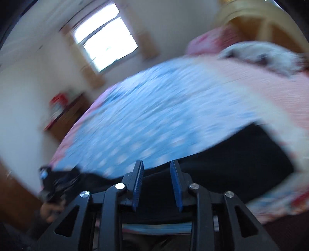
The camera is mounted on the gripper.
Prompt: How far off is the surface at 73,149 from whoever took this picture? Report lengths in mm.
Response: 575 mm

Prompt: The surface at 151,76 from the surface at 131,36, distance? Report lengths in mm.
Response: 1481 mm

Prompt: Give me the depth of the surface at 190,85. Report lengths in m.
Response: 0.506 m

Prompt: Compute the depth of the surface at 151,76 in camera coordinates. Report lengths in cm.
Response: 98.9 cm

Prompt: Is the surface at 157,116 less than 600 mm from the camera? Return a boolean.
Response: true

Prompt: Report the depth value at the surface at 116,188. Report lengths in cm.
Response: 7.1 cm

